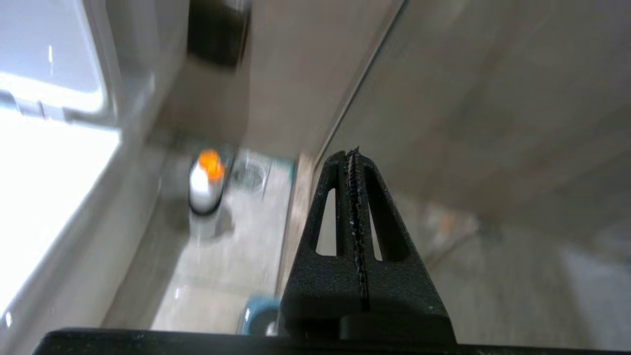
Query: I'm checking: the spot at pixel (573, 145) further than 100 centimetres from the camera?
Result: No.
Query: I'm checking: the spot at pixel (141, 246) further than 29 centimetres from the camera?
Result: Yes.
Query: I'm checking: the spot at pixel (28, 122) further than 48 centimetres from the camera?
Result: No.
